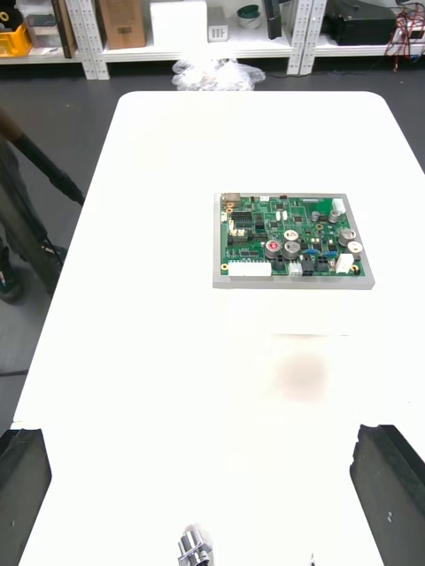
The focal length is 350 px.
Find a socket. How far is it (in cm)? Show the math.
Location: (195, 544)
Edges: (179, 547), (211, 547)
Apparent size = 211 − 179 = 32 px
Physical size ≈ 3.6 cm
Depth = focal length × physical size / apparent size = 350 × 3.6 / 32 = 39.4 cm
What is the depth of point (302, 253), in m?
0.455
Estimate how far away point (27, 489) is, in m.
0.085
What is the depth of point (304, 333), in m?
0.549
